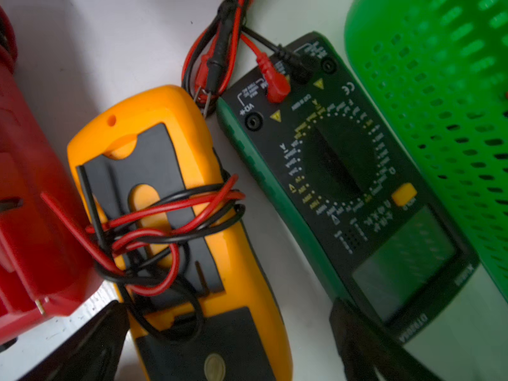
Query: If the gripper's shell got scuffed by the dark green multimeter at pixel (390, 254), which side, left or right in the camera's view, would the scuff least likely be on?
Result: left
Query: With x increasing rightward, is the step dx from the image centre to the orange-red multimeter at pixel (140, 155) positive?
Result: no
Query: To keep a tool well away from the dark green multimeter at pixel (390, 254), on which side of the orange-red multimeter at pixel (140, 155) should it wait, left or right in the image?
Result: left
